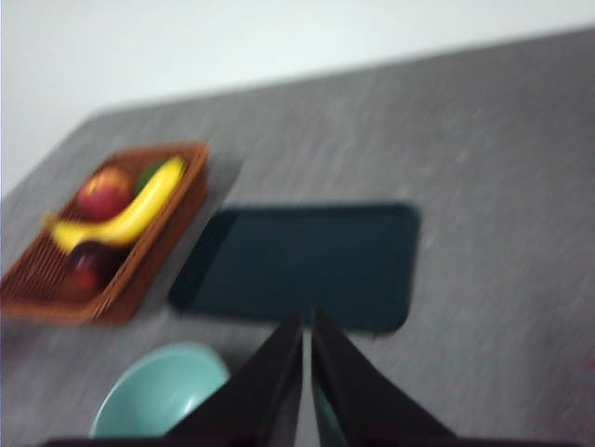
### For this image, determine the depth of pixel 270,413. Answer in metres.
0.073 m

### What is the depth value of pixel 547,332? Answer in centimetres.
32.6 cm

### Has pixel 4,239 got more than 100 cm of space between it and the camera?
No

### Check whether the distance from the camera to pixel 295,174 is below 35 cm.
No

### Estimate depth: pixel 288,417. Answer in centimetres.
9.3 cm

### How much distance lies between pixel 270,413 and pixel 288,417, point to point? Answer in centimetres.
2.3 cm

